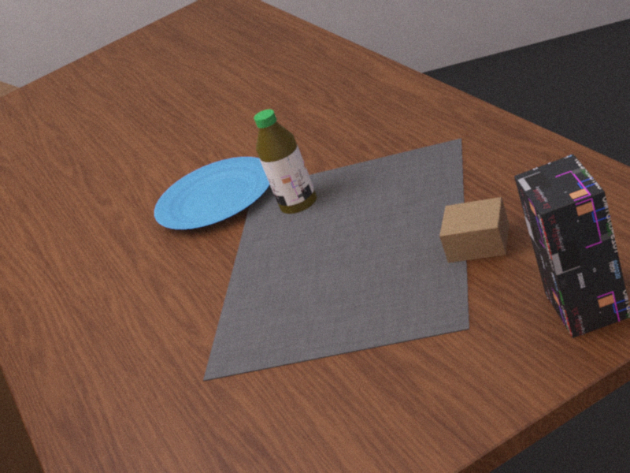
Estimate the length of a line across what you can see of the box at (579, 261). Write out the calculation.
Physical size ~ 18.6 cm
Opposite edges: (553, 162), (597, 328)
Size in the image = sqrt((597 - 553)**2 + (328 - 162)**2) = 172 px
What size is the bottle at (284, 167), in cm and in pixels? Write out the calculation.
Physical size ~ 15.8 cm
Opposite edges: (262, 111), (301, 210)
Size in the image = sqrt((301 - 262)**2 + (210 - 111)**2) = 106 px
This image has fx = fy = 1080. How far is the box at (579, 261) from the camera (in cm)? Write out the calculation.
Distance from the camera = focal length * physical size / size in the image = 1080 * 18.6 / 172 = 116.8 cm
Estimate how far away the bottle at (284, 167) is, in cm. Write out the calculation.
Distance from the camera = focal length * physical size / size in the image = 1080 * 15.8 / 106 = 161.0 cm
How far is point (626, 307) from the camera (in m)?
1.159
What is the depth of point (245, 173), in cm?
173.0
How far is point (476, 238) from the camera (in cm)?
132.6
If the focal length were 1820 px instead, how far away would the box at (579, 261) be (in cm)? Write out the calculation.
Distance from the camera = focal length * physical size / size in the image = 1820 * 18.6 / 172 = 196.8 cm
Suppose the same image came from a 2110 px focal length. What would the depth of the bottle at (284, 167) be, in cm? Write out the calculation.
Distance from the camera = focal length * physical size / size in the image = 2110 * 15.8 / 106 = 314.5 cm
